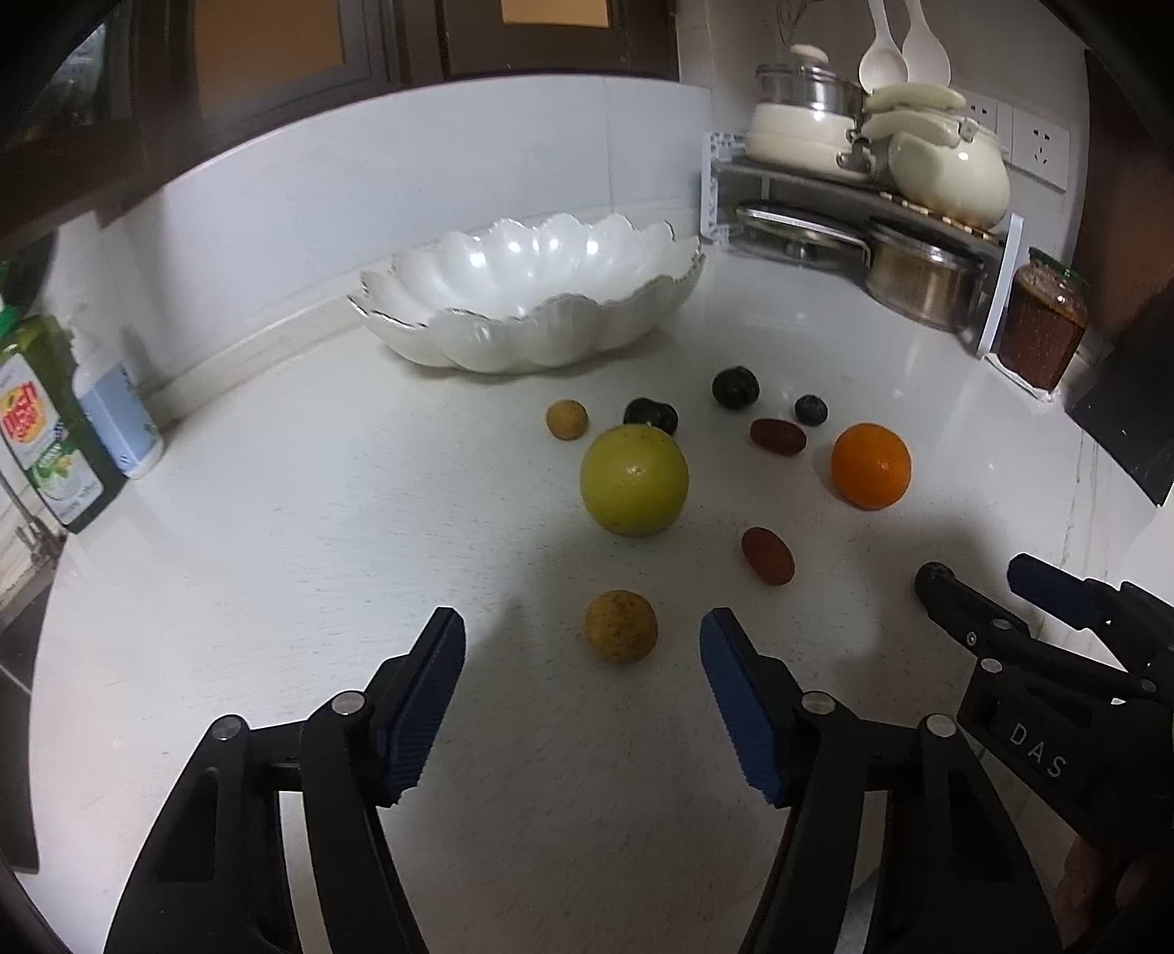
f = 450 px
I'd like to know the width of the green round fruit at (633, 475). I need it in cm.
Around 4.5cm, I'd say.
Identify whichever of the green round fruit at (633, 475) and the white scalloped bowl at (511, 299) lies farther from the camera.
The white scalloped bowl, by depth.
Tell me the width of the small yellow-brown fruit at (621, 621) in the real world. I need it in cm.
2.5cm
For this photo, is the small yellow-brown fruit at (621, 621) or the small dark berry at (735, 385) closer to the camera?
The small yellow-brown fruit.
